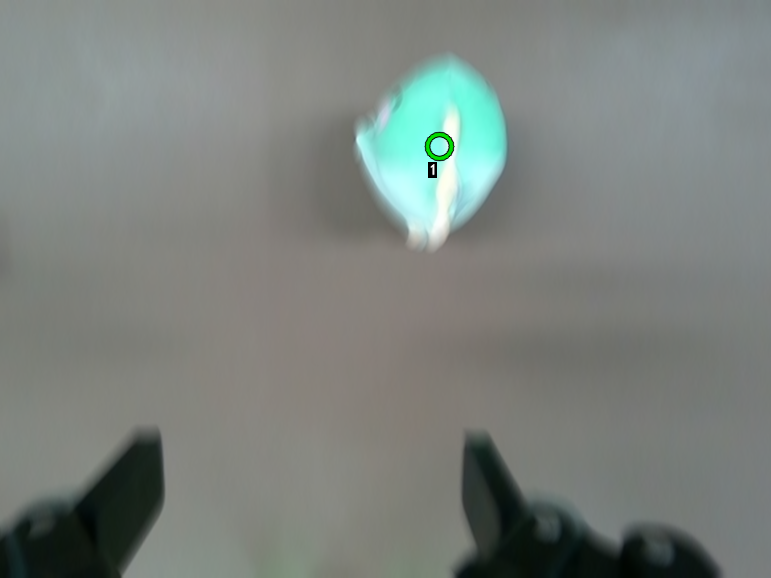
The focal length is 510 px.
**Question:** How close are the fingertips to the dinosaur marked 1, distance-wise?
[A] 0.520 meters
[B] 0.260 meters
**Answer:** [B] 0.260 meters

